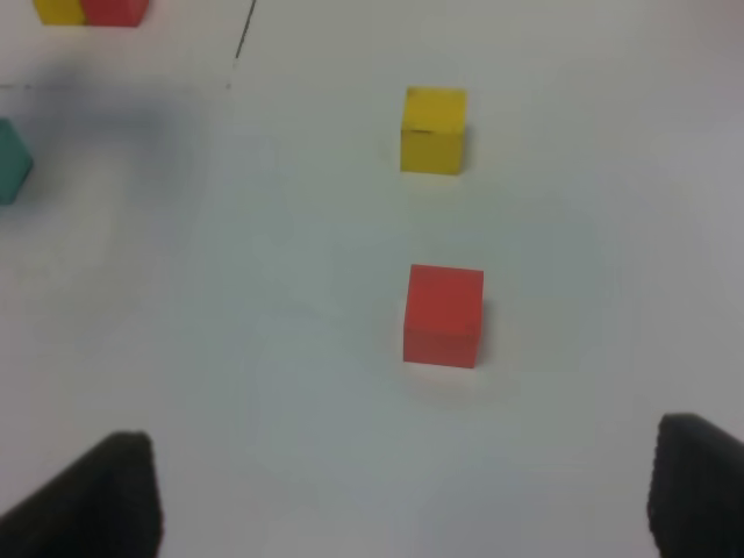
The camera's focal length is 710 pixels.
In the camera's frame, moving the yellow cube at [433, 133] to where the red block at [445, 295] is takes 0.0 in to the right, 4.0 in down and 2.9 in back.
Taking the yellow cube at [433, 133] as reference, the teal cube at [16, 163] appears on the left side in the photo.
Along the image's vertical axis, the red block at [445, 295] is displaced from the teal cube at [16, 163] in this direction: down.
